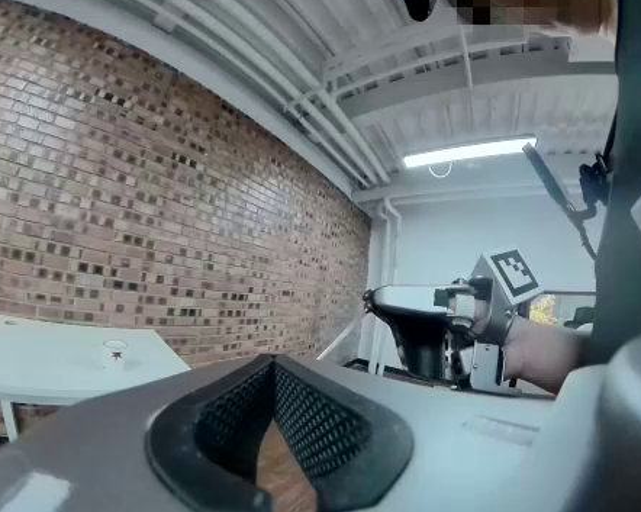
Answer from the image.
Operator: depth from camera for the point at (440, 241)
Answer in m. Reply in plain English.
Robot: The point at (440, 241) has a depth from the camera of 3.03 m.
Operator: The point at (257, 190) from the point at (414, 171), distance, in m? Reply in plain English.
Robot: A straight line from the point at (257, 190) to the point at (414, 171) would be 2.21 m long.
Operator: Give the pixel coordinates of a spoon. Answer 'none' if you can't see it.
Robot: none
